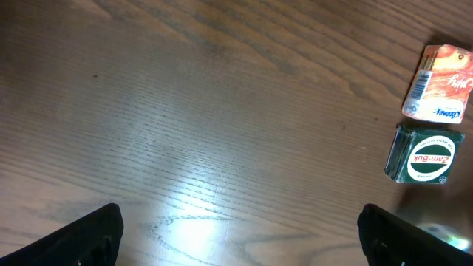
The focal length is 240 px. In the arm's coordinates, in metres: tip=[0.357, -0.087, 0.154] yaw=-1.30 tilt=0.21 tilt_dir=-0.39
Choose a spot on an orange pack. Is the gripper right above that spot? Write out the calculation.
Orange pack: at (436, 100)
Going straight down, the gripper lands at: (217, 120)
Error right in the image: about 0.219 m
Error up in the image: about 0.023 m
Image right, in the arm's axes = (cos(yaw), sin(yaw)) = (cos(-1.30), sin(-1.30)) = (0.267, -0.964)
Image up, in the arm's axes = (-sin(yaw), cos(yaw)) = (0.964, 0.267)
Move = error right * image right + error up * image up = 0.219 * (0.267, -0.964) + 0.023 * (0.964, 0.267) = (0.081, -0.205) m
Target = tip + move = (0.357, -0.087) + (0.081, -0.205) = (0.438, -0.292) m
Length of the move = sqrt(0.081^2 + (-0.205)^2) = 0.220 m
Lined up (within 0.02 m)? 0.220 >= 0.02, so no
